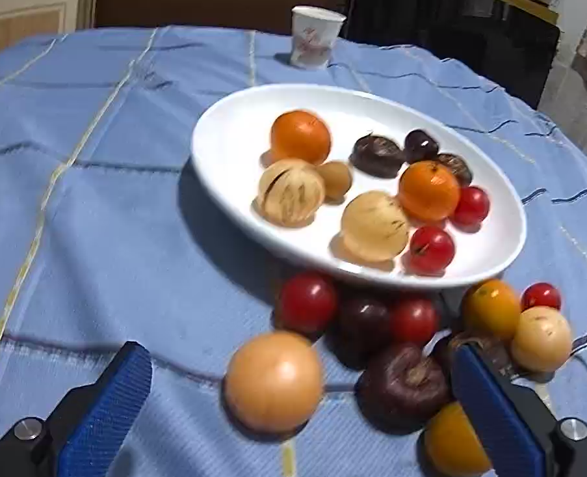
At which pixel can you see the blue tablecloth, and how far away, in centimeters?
(110, 214), 23.7 centimeters

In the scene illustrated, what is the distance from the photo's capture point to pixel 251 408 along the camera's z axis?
0.488 feet

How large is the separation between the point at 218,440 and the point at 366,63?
1.983 ft

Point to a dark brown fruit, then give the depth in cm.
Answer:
(401,385), 16.7 cm

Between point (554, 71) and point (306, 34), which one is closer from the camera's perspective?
point (306, 34)

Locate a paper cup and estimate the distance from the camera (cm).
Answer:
(316, 34), 48.7 cm

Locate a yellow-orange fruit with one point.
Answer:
(452, 445)

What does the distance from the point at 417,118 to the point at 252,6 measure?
42.00 inches

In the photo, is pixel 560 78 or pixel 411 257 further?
pixel 560 78

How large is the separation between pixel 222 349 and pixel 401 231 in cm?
11.5

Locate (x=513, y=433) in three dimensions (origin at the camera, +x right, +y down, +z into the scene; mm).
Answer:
(48, 43, 71)

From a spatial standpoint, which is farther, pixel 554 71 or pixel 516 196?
pixel 554 71

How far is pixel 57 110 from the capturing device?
1.085 ft

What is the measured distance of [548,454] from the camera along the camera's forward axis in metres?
0.060

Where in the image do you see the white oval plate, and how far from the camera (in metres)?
[240, 110], 0.319 metres

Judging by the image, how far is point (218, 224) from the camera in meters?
0.254

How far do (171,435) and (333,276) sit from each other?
10.9 cm

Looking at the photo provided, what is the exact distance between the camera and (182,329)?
189 mm

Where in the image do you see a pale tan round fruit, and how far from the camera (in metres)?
[274,380], 0.152 metres

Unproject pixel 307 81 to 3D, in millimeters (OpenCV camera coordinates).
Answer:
(17, -203, 491)

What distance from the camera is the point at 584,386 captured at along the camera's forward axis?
7.71 inches

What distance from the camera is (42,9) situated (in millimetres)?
943

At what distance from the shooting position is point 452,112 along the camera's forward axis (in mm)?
511
